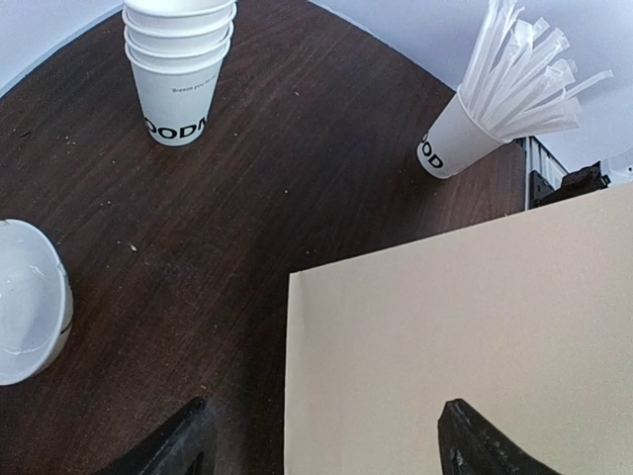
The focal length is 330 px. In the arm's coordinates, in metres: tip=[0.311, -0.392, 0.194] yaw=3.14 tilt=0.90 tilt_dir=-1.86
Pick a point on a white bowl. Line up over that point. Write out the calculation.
White bowl: at (36, 297)
Going straight down, the gripper lands at: (255, 398)
Gap right in the image ≈ -0.193 m
Gap up in the image ≈ 0.054 m
Image right, in the arm's axes = (cos(yaw), sin(yaw)) = (cos(3.14), sin(3.14)) = (-1.000, 0.002)
Image up, in the arm's axes = (-sin(yaw), cos(yaw)) = (-0.002, -1.000)
Move = gap right × image right + gap up × image up = -0.193 × (-1.000, 0.002) + 0.054 × (-0.002, -1.000) = (0.193, -0.054) m
Target = tip + move = (0.311, -0.392) + (0.193, -0.054) = (0.504, -0.446) m
Distance to move = √(0.193² + (-0.054)²) = 0.200 m
Lined up before the move (within 0.02 m)? 0.200 ≥ 0.02, so no
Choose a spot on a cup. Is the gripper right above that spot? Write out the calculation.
Cup: at (456, 142)
Going straight down, the gripper lands at: (255, 398)
Gap right in the image ≈ 0.195 m
Gap up in the image ≈ 0.265 m
Image right, in the arm's axes = (cos(yaw), sin(yaw)) = (cos(3.14), sin(3.14)) = (-1.000, 0.002)
Image up, in the arm's axes = (-sin(yaw), cos(yaw)) = (-0.002, -1.000)
Move = gap right × image right + gap up × image up = 0.195 × (-1.000, 0.002) + 0.265 × (-0.002, -1.000) = (-0.196, -0.265) m
Target = tip + move = (0.311, -0.392) + (-0.196, -0.265) = (0.115, -0.657) m
Distance to move = √((-0.196)² + (-0.265)²) = 0.330 m
Lined up (within 0.02 m)? 0.330 ≥ 0.02, so no
